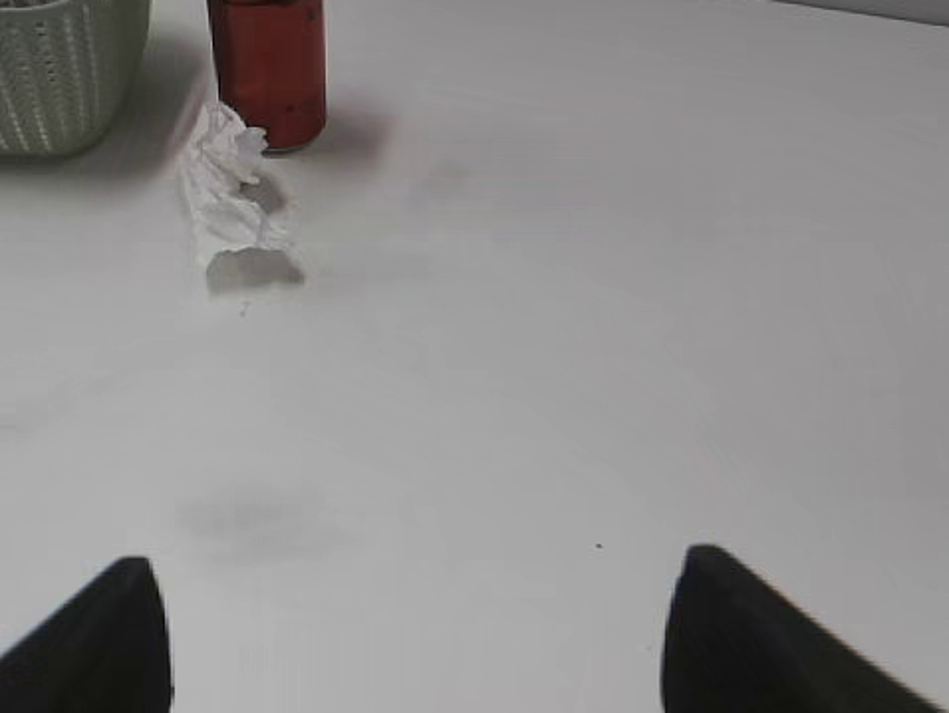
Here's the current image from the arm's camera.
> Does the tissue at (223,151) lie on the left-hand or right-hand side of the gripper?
left
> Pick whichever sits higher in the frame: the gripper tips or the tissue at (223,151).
the tissue at (223,151)
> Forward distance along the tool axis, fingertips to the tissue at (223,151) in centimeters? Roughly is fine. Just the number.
38
